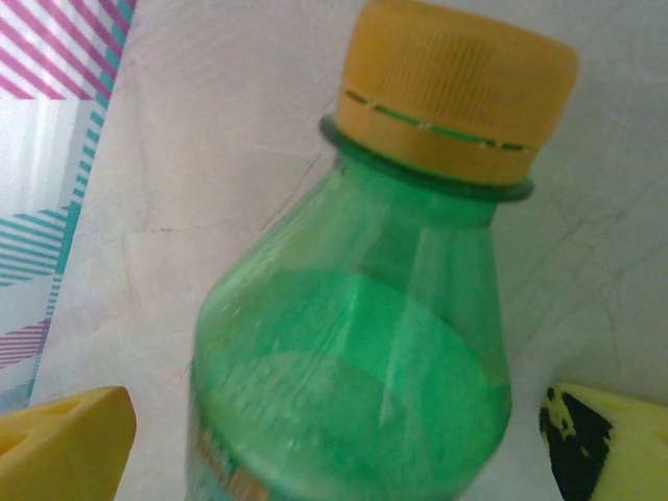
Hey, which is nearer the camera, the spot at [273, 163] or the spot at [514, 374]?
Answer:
spot at [514, 374]
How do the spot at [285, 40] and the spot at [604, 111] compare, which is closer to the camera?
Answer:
spot at [604, 111]
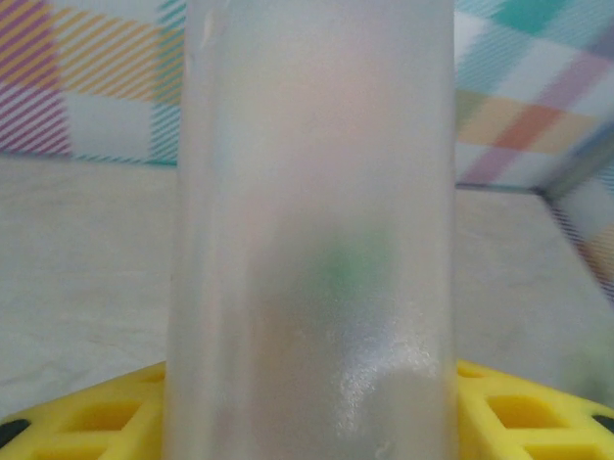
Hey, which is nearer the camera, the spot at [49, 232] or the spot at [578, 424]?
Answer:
spot at [578, 424]
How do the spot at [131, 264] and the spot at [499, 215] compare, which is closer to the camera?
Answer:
spot at [131, 264]
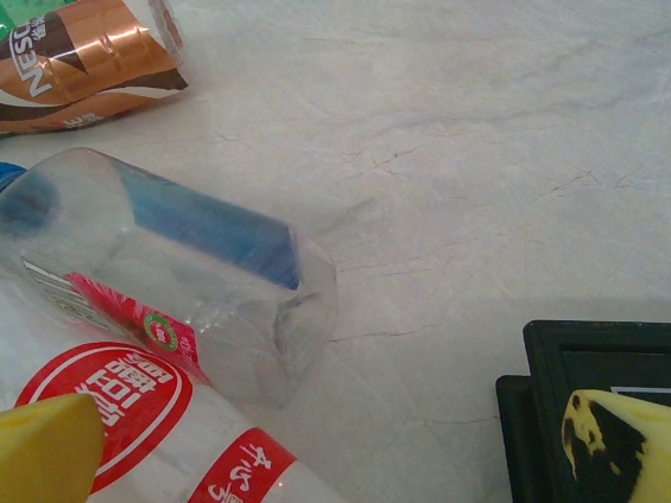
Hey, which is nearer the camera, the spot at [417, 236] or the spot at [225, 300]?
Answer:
spot at [225, 300]
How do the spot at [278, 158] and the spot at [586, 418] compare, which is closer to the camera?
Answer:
spot at [586, 418]
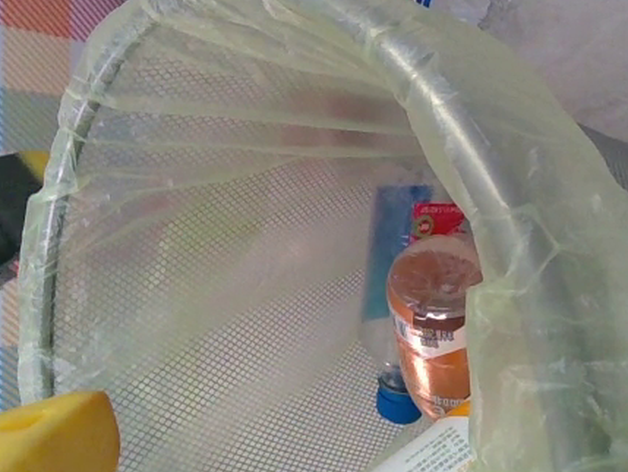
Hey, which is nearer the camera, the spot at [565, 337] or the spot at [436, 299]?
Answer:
spot at [565, 337]
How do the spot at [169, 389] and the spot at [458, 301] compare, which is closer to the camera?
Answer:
spot at [458, 301]
